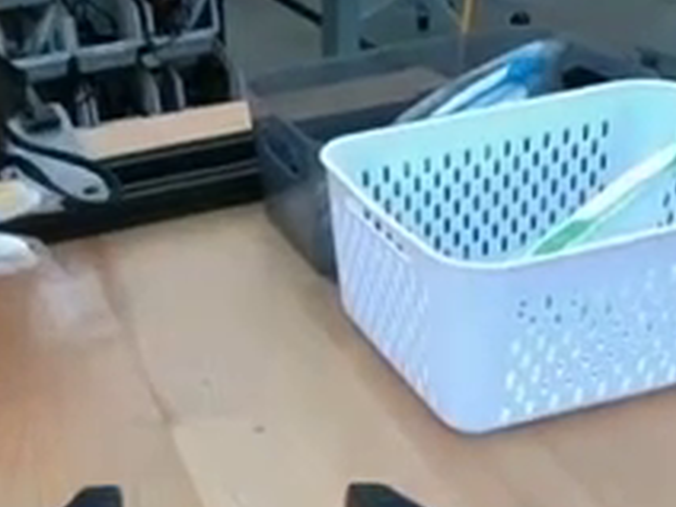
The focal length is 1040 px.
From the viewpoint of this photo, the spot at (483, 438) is 44.4 centimeters away.
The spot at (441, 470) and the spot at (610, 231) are 21.2 centimeters apart.
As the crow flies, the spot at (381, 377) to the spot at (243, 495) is 10.1 centimeters.
